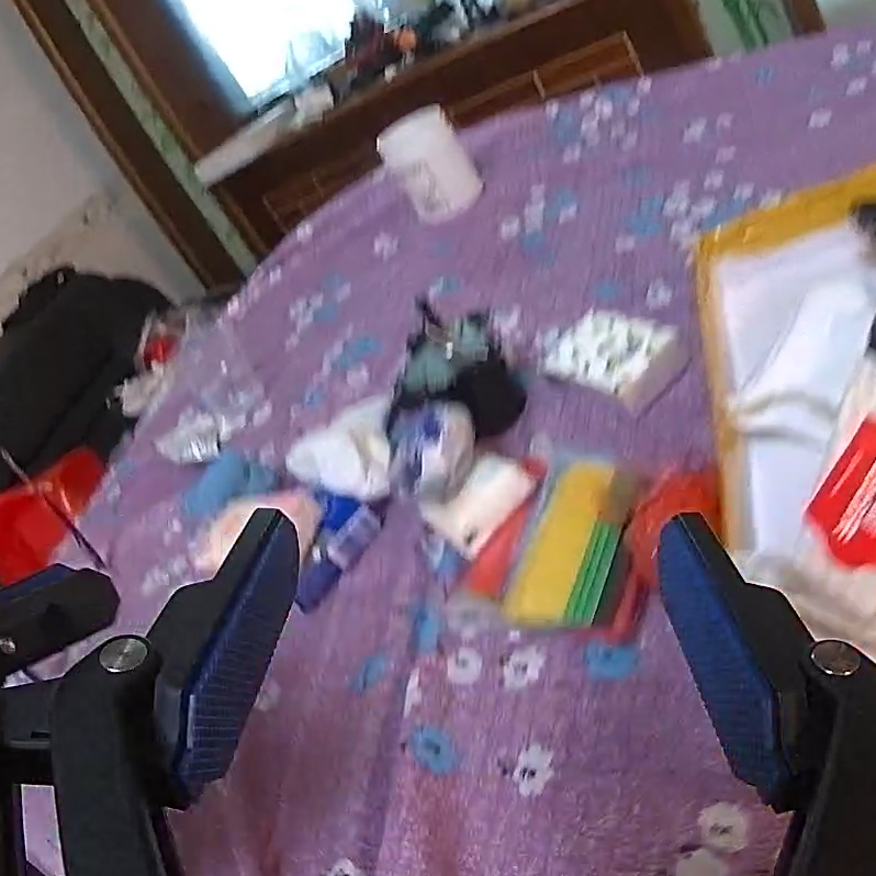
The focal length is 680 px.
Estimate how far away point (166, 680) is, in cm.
7.0
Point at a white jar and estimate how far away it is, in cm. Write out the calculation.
Position in the image: (429, 161)
Edges: (398, 185), (464, 146)
Size in the image = √((464 − 398)² + (185 − 146)²) = 77 px
Real size ≈ 8.5 cm
Depth = focal length × real size / size in the image = 680 × 8.5 / 77 = 75.1 cm
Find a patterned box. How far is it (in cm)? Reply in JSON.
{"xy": [609, 354], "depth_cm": 37.6}
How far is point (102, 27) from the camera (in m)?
1.449
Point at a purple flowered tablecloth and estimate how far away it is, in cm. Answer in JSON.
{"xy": [560, 782], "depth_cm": 21.4}
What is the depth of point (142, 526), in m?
0.528
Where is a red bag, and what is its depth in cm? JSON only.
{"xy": [29, 518], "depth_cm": 97.8}
